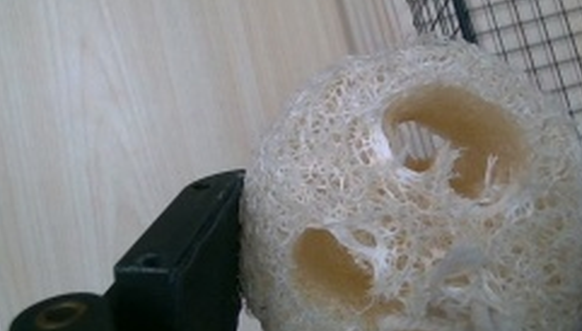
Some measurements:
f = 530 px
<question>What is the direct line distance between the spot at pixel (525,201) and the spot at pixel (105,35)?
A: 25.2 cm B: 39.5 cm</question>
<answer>A</answer>
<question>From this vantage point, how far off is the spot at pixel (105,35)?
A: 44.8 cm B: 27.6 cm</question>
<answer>B</answer>
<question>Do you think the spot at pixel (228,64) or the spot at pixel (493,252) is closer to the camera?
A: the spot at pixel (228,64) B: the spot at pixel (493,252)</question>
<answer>B</answer>
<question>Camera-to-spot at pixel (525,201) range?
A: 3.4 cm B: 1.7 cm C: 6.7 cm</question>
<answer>C</answer>
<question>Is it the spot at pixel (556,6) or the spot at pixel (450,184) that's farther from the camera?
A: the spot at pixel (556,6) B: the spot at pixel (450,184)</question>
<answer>A</answer>
